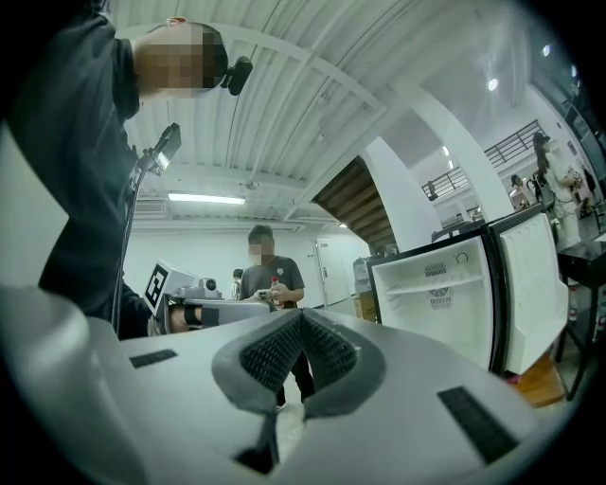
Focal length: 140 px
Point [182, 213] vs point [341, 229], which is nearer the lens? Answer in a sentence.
Of point [341, 229] and point [182, 213], the one nearer the lens is point [182, 213].

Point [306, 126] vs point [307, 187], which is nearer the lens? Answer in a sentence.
Of point [307, 187] and point [306, 126], the one nearer the lens is point [306, 126].

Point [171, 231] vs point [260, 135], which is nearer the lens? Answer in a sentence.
Of point [260, 135] and point [171, 231], the one nearer the lens is point [260, 135].

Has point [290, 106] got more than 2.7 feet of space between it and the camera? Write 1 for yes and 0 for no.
1

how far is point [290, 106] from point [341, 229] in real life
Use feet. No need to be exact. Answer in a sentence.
Point [341, 229] and point [290, 106] sit about 14 feet from each other.

